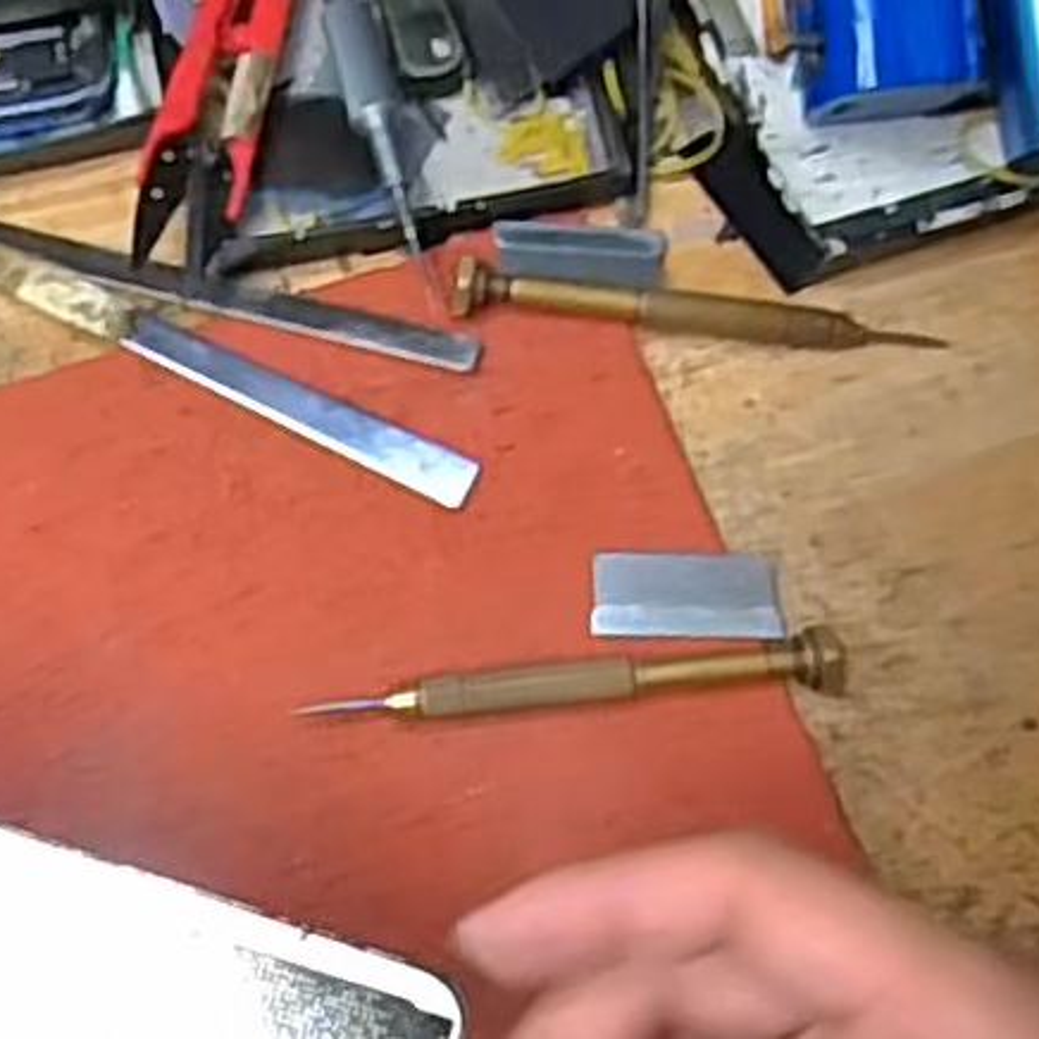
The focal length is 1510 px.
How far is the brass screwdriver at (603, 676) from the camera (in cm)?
31.2
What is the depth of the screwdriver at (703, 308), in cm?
33.5
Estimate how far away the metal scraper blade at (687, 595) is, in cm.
32.0
